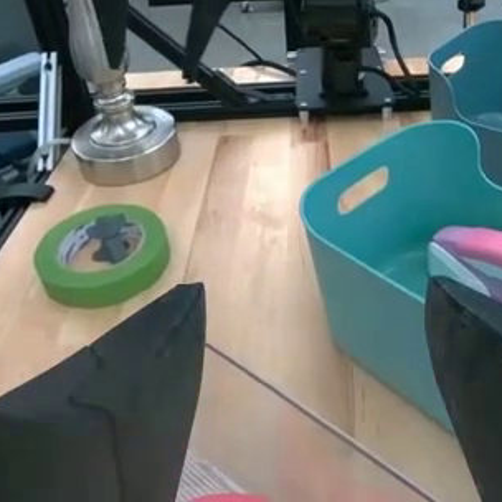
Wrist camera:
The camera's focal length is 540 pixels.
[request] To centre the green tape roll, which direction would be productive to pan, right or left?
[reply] left
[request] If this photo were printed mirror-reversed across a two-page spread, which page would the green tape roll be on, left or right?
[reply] right
